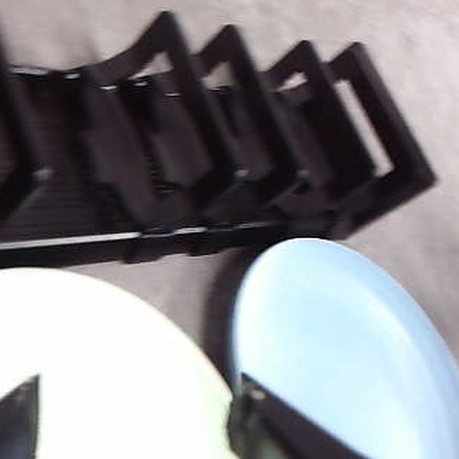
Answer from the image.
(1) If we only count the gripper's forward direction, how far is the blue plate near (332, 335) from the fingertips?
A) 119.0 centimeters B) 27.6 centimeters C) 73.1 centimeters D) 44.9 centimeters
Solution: B
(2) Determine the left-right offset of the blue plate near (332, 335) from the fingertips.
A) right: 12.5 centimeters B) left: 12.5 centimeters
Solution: A
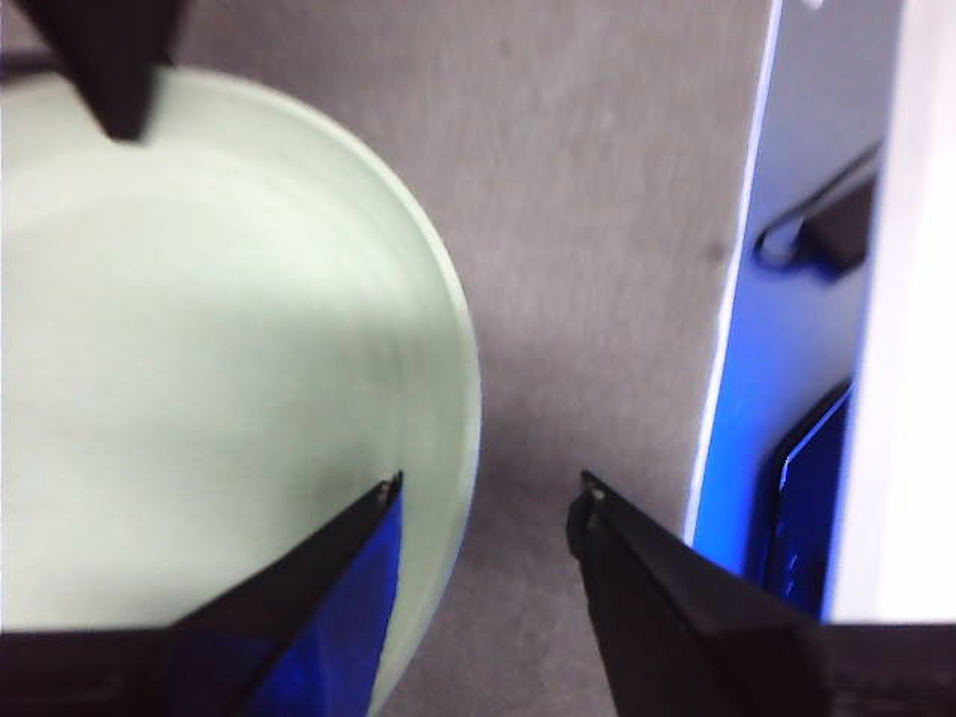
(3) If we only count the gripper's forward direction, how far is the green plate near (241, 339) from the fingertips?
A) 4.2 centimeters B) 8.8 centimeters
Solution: B
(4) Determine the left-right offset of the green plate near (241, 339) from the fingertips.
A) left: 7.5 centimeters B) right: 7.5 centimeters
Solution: A
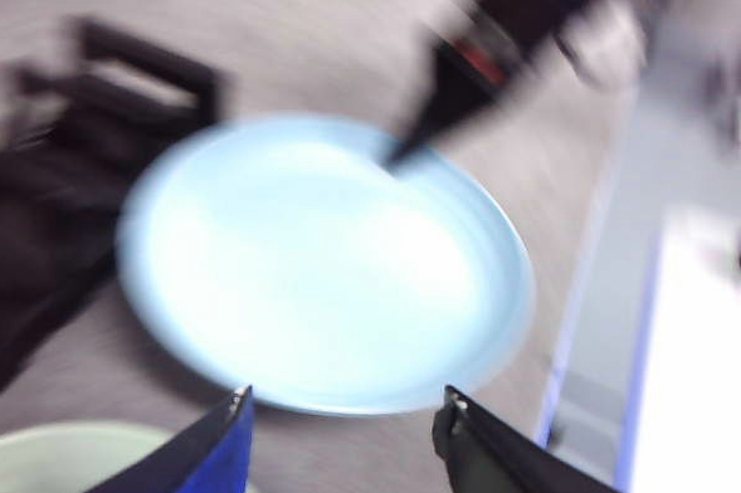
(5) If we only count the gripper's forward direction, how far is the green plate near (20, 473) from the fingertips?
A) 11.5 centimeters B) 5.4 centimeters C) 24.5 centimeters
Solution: A
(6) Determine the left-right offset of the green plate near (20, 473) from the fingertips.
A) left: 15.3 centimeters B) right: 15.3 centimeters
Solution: A
